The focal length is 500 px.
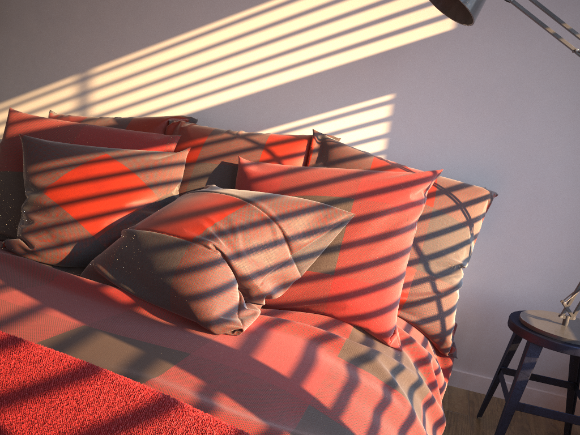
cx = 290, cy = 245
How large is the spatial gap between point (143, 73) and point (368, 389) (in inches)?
77.2

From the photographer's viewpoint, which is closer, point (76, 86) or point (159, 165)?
point (159, 165)

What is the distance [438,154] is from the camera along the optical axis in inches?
82.7

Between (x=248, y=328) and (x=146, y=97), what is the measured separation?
1.63m

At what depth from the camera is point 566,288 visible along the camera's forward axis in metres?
2.04

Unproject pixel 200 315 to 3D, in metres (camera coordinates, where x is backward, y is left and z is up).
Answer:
(-1.22, 0.22, -0.17)

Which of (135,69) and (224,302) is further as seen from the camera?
(135,69)

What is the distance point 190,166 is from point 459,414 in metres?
1.47

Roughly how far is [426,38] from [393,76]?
190 mm

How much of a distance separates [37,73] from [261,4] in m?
1.29

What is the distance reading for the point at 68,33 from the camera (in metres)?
2.55

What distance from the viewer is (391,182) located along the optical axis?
1.62m

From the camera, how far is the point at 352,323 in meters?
1.45

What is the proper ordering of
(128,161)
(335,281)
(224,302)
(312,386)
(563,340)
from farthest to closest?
(128,161)
(563,340)
(335,281)
(224,302)
(312,386)

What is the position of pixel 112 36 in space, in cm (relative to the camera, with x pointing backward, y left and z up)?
(-247, 88, 103)

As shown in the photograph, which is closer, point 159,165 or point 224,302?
point 224,302

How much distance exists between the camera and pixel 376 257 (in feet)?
4.92

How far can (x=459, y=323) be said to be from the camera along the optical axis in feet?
7.21

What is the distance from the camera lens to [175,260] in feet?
4.27

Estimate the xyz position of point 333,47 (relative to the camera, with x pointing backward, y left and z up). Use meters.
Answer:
(-2.15, -0.19, 0.85)

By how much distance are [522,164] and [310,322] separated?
1175mm

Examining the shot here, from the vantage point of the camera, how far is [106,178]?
177cm

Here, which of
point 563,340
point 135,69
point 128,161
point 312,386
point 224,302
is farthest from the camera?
point 135,69
